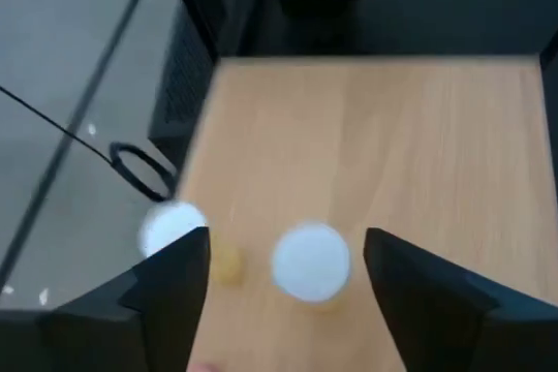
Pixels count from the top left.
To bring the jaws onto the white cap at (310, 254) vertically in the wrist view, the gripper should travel 0.3cm down.
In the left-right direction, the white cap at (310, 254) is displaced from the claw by 0.8cm right.
